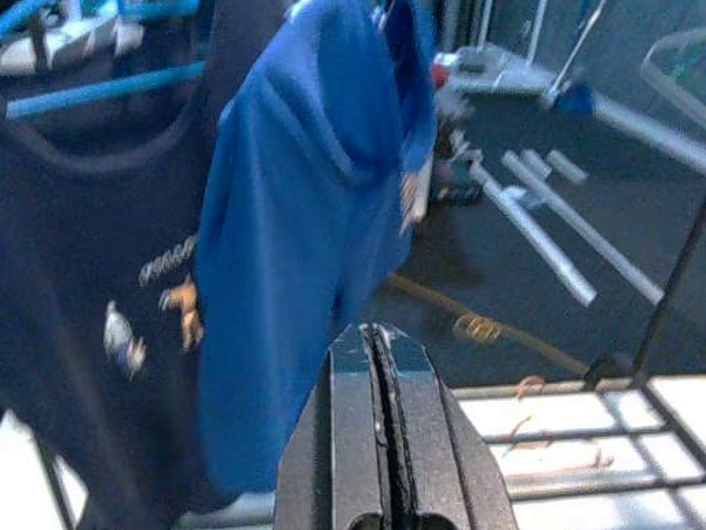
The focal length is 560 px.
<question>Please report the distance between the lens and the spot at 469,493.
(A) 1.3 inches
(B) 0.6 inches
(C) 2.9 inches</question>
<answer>C</answer>
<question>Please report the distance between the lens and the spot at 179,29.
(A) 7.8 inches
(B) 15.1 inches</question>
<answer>B</answer>
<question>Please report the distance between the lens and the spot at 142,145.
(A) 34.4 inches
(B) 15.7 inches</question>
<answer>B</answer>
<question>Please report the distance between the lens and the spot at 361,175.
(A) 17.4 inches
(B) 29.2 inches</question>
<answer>A</answer>
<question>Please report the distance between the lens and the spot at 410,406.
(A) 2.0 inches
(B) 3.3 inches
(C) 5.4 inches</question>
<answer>B</answer>
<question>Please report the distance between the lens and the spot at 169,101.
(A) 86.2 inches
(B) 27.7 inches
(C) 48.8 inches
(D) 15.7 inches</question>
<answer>D</answer>
